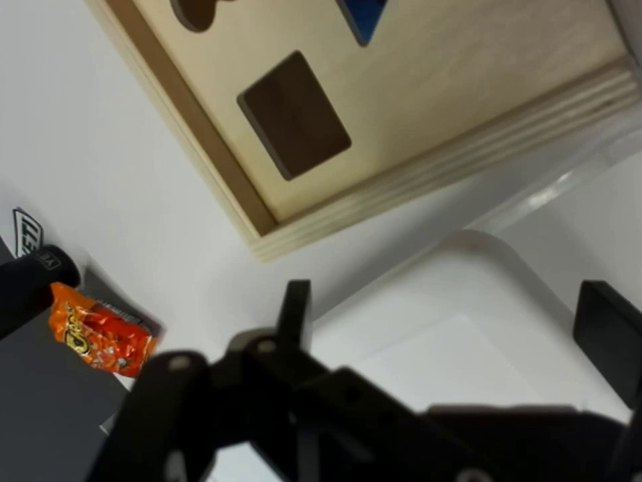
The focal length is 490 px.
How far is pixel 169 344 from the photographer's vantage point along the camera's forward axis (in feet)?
1.925

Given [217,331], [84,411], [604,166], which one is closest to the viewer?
[604,166]

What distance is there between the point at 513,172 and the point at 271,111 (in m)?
0.157

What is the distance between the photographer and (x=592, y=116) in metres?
0.111

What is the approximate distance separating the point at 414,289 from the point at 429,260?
0.014m

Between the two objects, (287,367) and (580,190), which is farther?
(580,190)

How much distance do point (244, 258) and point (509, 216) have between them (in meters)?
0.235

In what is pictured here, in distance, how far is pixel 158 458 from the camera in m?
0.083

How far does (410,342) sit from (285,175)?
85mm

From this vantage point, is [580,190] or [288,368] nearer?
[288,368]

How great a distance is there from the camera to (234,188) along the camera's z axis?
0.190 metres

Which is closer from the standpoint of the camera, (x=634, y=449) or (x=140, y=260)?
(x=634, y=449)

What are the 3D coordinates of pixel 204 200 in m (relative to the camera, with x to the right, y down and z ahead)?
(-0.097, -0.034, 0.419)

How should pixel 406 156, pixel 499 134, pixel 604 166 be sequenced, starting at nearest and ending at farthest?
pixel 499 134 → pixel 406 156 → pixel 604 166

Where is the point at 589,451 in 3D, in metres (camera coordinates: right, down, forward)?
(0.047, 0.037, 0.083)

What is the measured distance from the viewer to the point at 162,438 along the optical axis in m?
0.088

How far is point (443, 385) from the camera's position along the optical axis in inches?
8.06

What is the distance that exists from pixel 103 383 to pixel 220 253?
1497mm

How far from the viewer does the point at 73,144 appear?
47.9 centimetres

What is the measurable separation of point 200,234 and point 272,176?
0.274 meters

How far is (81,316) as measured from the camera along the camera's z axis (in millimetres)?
576

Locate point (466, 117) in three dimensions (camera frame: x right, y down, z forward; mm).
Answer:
(41, -35, 138)

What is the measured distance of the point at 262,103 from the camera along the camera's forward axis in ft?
0.577
